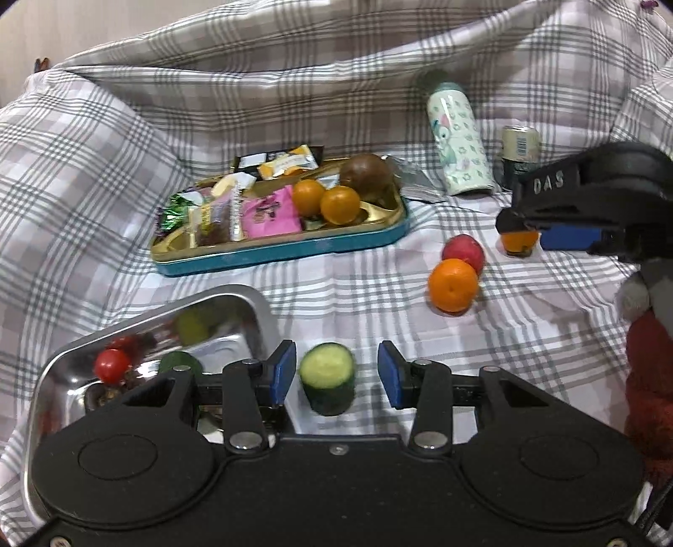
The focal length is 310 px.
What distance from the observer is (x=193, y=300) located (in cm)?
23.9

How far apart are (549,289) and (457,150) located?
21.5 cm

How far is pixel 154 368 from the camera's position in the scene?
22.7 centimetres

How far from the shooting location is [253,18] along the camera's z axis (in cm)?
30.2

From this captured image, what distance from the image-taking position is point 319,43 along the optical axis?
36.9cm

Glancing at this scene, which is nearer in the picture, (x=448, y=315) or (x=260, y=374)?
(x=260, y=374)

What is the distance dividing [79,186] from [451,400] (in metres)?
0.443

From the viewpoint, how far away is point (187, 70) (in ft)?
1.143

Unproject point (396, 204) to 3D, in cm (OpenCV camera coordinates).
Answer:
(6.0, -7.4, 32.4)

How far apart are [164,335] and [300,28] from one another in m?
0.418

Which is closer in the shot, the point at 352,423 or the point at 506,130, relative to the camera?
the point at 352,423

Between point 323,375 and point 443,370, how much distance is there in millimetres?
95

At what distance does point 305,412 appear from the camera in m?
0.163

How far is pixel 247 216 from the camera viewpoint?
32.0 centimetres

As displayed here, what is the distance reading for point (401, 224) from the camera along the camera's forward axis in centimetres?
30.7

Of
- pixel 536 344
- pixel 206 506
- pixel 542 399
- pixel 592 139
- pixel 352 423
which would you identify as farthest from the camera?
pixel 592 139

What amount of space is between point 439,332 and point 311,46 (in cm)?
42.2

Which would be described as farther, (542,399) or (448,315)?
(448,315)

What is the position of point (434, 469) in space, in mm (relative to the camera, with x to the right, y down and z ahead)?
(19, 39, 51)

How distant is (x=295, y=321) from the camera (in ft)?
0.830

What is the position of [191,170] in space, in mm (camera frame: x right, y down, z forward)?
(-243, -170, 453)

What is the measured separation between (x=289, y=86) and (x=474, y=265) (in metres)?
0.323

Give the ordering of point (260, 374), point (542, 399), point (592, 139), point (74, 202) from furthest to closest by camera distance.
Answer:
1. point (592, 139)
2. point (74, 202)
3. point (260, 374)
4. point (542, 399)
